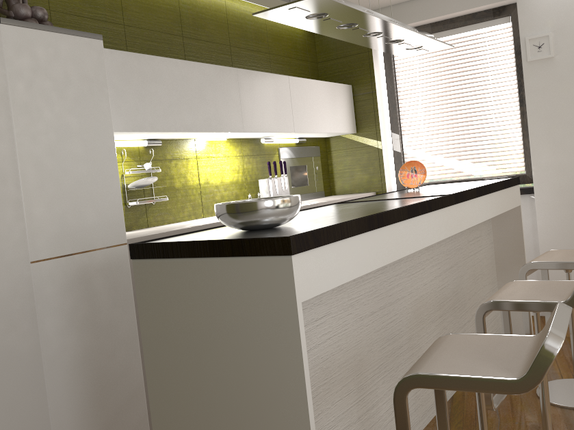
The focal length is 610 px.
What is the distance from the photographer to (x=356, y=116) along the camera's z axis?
17.9 ft

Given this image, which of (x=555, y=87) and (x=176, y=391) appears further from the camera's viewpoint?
(x=555, y=87)

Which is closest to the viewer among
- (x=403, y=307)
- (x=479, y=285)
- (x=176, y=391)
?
(x=176, y=391)

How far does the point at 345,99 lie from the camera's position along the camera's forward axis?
5.32 m

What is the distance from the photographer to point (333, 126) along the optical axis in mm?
5106

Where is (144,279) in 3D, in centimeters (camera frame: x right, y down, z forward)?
(-49, 22, 206)

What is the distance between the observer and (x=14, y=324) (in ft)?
8.05

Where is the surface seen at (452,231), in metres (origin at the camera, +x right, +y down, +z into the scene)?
(0.80, 0.08, 2.92)

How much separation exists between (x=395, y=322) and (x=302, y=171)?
2643 mm

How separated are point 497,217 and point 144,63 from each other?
2594mm

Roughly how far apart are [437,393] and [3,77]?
6.78 feet

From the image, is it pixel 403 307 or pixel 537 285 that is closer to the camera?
pixel 537 285

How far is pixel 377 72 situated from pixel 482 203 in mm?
2339

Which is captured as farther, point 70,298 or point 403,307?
point 403,307

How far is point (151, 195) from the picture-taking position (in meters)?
3.76

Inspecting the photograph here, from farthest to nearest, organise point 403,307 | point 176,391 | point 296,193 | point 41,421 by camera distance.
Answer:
point 296,193 > point 403,307 > point 41,421 > point 176,391

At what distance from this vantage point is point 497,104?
4.98m

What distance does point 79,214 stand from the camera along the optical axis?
275 cm

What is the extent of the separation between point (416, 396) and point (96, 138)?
1.97 meters

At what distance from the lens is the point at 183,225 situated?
356cm

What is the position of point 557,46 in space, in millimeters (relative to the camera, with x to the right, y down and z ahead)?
(1976, -1228, 4417)

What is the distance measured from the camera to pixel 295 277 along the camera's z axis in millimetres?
1734

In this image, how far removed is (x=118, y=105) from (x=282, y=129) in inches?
61.4
